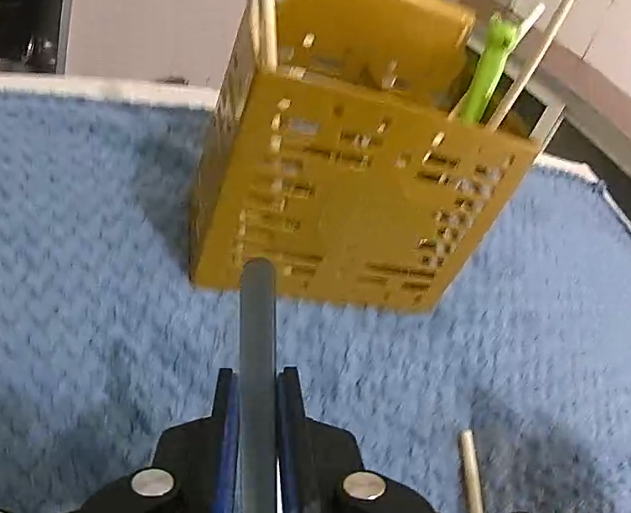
The surface at (256,297) — depth? Reply in plain English.
The depth is 13.6 cm.

The surface at (191,123) or the surface at (348,92): which one is nearer the camera? Reply in plain English.
The surface at (348,92), by the look of it.

Of the surface at (210,457) and the surface at (192,276), which sits deeper in the scene? Reply in plain English.
It would be the surface at (192,276).

If I'm looking through this camera, how far away is the surface at (602,246)? Reply in plain English.
It's roughly 50.5 cm from the lens.

Measure the straight-line distance from the surface at (191,123) to the surface at (348,92). Reply in plain English.
Looks like 20.1 cm.

How far does the camera sit from the surface at (260,160)? Reply in plain English.
21.9 cm, roughly.

How far apart, point to point, are the surface at (192,276) and the surface at (210,457)? Reply in plain English.
Roughly 18.7 cm.

